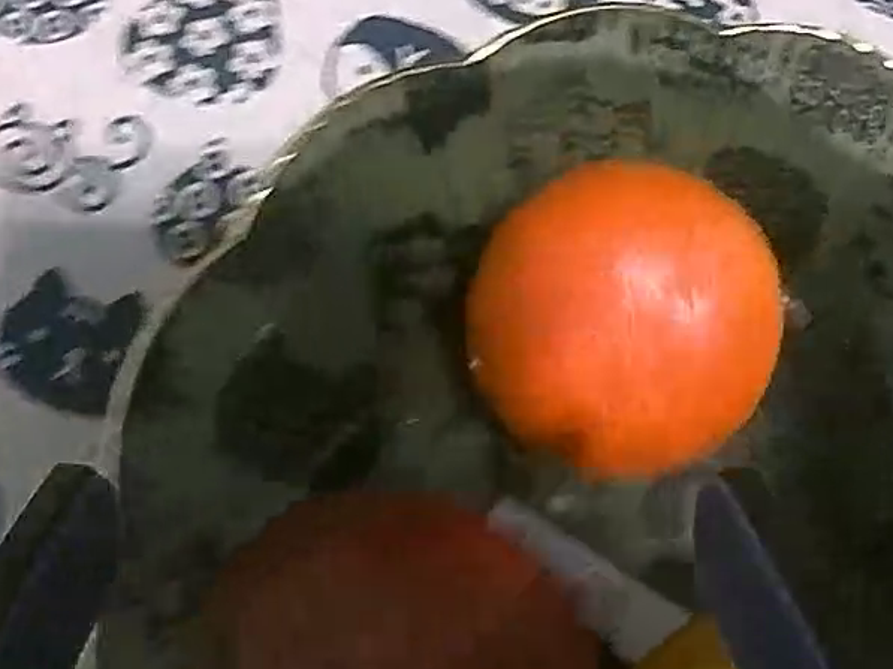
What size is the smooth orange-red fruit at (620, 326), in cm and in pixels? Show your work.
Actual size ≈ 6.3 cm
Opposite edges: (555, 456), (695, 177)
Size in pixels = sqrt((695 - 555)^2 + (456 - 177)^2) = 312 px
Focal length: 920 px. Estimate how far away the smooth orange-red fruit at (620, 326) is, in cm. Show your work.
Distance = focal length * actual size / size in pixels = 920 * 6.3 / 312 = 18.6 cm
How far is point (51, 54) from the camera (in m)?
0.228
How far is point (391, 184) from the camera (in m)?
0.227
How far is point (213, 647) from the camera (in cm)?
15.4
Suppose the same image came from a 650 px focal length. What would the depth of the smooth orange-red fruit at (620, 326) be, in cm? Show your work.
Distance = focal length * actual size / size in pixels = 650 * 6.3 / 312 = 13.1 cm
